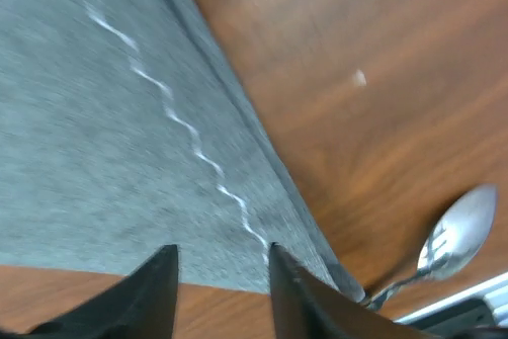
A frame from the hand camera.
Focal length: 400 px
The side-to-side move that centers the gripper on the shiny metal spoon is 13.3 cm to the right.
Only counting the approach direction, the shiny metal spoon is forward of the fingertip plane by 4.9 cm.
